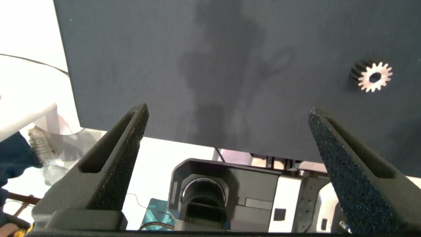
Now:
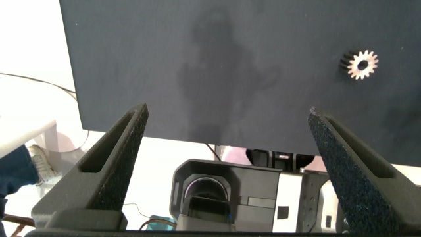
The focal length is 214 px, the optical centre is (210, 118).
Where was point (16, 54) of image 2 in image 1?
[13, 34]
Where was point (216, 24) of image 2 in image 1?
[221, 26]
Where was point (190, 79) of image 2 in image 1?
[191, 83]
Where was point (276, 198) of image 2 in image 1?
[274, 200]
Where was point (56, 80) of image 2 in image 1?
[55, 63]
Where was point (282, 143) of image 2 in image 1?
[283, 149]
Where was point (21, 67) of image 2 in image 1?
[19, 48]
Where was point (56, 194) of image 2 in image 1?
on the gripper
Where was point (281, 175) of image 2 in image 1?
[280, 178]
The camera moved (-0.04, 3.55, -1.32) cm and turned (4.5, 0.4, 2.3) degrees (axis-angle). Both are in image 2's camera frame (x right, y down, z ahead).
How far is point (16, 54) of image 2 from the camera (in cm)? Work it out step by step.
Same point in image 1: (13, 34)
Lens distortion: small
Corrected for the turn = (13, 34) rotated by (-4.5, -0.4, -2.3) degrees = (13, 60)
Parallax in y = 60 − 54 = 6 px, too small to triangulate
Depth by eye ≈ 110.5 cm
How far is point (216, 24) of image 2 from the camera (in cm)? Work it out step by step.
Same point in image 1: (221, 26)
Lens distortion: small
Corrected for the turn = (221, 26) rotated by (-4.5, -0.4, -2.3) degrees = (216, 45)
Parallax in y = 45 − 24 = 21 px
Pixels from centre = 45 − 118 = -73 px
Depth = (focal length × move down − pixels from centre × move ahead) / parallax = (214 × 3.55 − (-73) × (-1.32)) / 21 = (759.7 − 96.36) / 21 = 663.34 / 21 = 31.6 cm
